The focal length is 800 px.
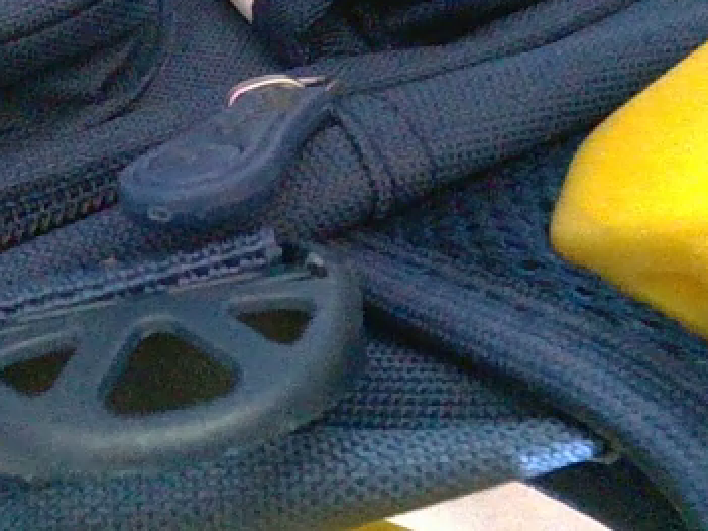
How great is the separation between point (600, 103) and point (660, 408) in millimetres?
47

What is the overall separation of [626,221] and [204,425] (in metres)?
0.038

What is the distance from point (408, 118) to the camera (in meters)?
0.093

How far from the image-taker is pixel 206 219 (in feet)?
0.260

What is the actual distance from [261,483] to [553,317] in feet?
0.095

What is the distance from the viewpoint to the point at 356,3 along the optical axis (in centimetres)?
11.8

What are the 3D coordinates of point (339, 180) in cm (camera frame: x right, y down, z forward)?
(-0.2, -0.9, 8.8)

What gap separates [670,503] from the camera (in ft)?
0.215

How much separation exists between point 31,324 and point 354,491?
0.104ft

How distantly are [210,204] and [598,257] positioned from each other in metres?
0.036

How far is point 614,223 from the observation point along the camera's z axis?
70mm

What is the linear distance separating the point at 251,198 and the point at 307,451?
26mm

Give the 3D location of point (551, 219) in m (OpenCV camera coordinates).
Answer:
(0.019, -0.005, 0.081)

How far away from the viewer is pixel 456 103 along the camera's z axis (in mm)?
95

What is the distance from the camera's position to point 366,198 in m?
0.088

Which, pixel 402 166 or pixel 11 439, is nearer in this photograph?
pixel 11 439

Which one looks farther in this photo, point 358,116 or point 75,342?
point 358,116

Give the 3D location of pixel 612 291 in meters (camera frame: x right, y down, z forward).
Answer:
(0.022, 0.002, 0.072)

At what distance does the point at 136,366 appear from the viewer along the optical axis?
6.7cm

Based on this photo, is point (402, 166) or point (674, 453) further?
point (402, 166)

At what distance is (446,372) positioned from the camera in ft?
0.244
